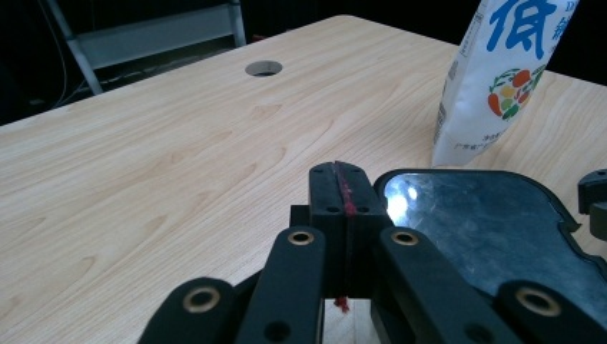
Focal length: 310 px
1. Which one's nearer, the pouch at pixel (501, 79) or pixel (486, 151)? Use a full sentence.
The pouch at pixel (501, 79) and pixel (486, 151) differ in depth, and the closer of them is the pouch at pixel (501, 79).
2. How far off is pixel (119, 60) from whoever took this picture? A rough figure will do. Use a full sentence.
The estimated depth of pixel (119, 60) from the camera is 138 centimetres.
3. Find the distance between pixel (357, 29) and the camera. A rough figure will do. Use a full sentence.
In camera coordinates, pixel (357, 29) has a depth of 51 centimetres.
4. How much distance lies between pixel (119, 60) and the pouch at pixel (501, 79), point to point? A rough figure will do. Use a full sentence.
Measured point to point, pixel (119, 60) and the pouch at pixel (501, 79) are 158 centimetres apart.
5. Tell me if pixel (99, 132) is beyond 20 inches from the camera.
no
